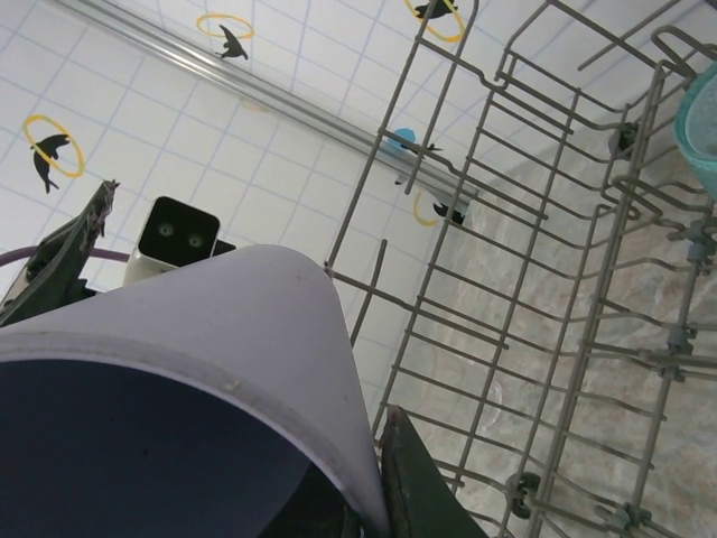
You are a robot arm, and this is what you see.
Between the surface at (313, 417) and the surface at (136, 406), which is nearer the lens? the surface at (313, 417)
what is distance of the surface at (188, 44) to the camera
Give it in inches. 28.3 inches
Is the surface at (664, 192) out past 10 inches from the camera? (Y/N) Y
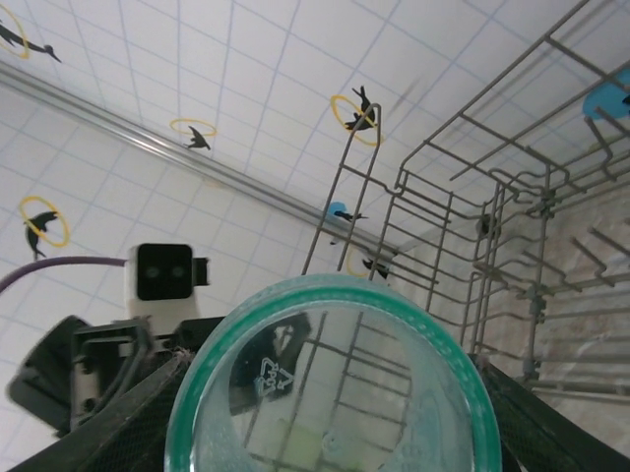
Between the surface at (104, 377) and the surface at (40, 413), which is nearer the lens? the surface at (104, 377)
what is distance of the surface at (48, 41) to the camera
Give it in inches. 24.9 inches
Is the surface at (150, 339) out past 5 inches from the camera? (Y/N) Y
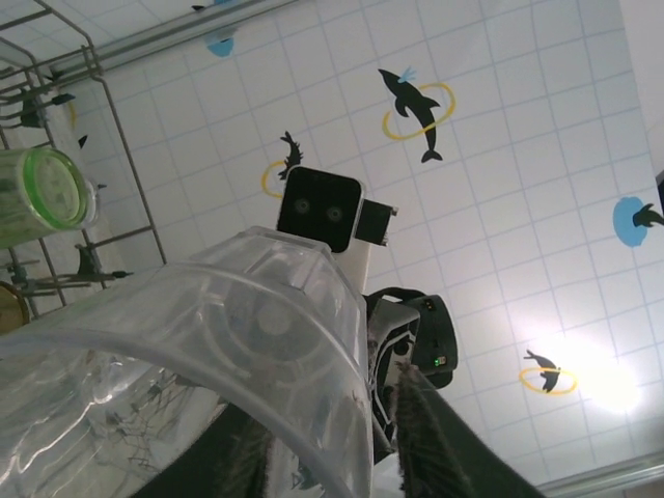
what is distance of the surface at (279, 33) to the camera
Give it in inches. 27.5 inches
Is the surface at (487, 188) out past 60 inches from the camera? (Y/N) N
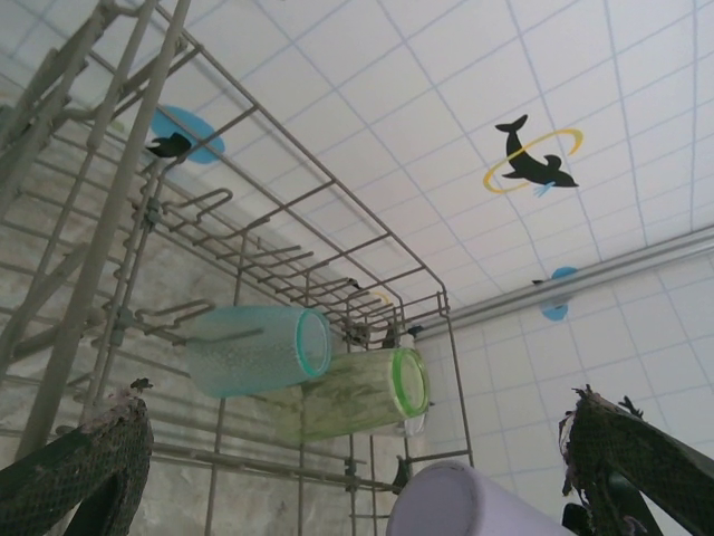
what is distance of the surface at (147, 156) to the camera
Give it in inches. 18.9 inches
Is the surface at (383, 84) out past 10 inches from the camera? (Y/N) Y
